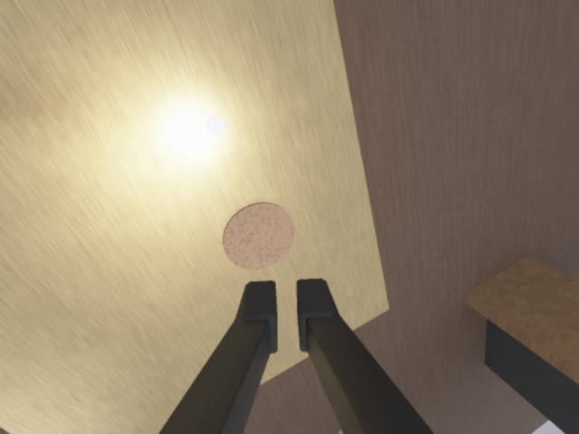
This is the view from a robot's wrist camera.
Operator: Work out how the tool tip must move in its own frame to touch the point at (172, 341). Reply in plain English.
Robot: Measured from the fingertips in the gripper frame, the point at (172, 341) lies 15.0 cm to the left, 25.6 cm down and 21.1 cm forward.
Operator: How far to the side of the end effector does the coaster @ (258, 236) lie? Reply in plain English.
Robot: The lateral move that lines the hand up with the coaster @ (258, 236) is 3.0 cm to the left.
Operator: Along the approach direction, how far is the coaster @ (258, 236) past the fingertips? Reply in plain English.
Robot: The forward distance from the fingertips along the gripper's pointing direction to the coaster @ (258, 236) is 25.5 cm.
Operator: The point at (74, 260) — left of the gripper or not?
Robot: Yes.
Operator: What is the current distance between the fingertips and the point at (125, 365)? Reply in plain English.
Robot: The Euclidean distance from the gripper fingertips to the point at (125, 365) is 39.2 cm.
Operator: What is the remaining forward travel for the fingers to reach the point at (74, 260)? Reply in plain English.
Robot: The forward offset of the point at (74, 260) from the gripper's fingertips along the tool axis is 19.0 cm.
